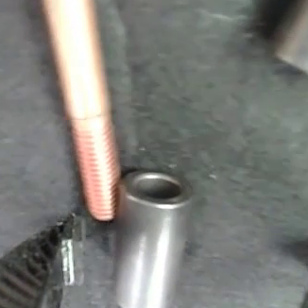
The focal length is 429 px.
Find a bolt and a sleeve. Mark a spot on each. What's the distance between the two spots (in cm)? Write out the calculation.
Bolt: at (77, 80), depth ≈ 10.1 cm
Sleeve: at (153, 241), depth ≈ 11.6 cm
Difference in the image plane ≈ 4.5 cm
Depth difference = 11.6 - 10.1 = 1.5 cm
Distance = sqrt(difference in the image plane^2 + depth difference^2) = sqrt(4.5^2 + 1.5^2) = 4.7 cm
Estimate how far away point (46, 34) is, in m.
0.102
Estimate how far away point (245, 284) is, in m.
0.134
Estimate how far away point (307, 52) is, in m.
0.089
